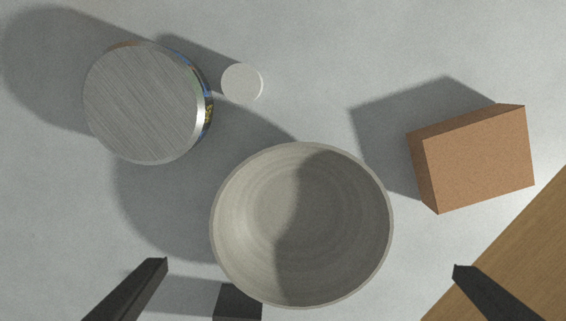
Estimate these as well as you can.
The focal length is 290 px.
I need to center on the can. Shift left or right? left
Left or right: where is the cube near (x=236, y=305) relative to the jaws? left
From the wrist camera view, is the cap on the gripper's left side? yes
